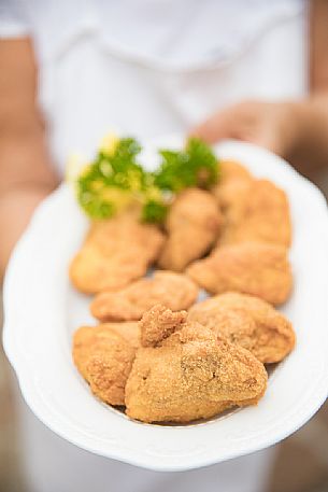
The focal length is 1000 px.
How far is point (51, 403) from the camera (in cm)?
65.9
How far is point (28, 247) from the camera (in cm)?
78.0
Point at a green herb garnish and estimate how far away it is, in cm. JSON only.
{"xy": [139, 183], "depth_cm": 82.3}
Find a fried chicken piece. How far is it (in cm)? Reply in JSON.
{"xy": [190, 375], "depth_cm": 64.2}
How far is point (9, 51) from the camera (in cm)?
98.1
